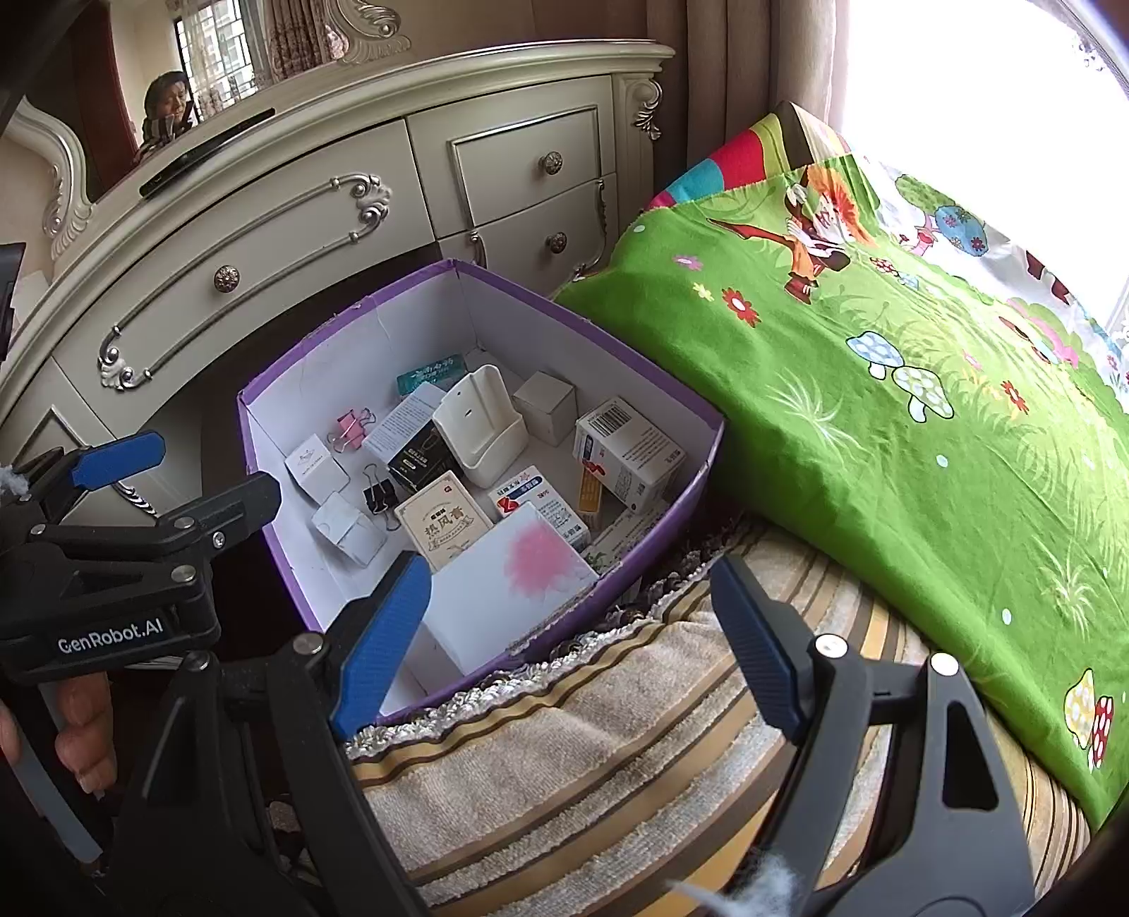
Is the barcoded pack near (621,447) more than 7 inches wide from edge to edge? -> nope
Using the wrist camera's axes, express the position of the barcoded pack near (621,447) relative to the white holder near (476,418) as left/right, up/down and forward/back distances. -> 4.1 inches right, 0.8 inches down and 1.9 inches back
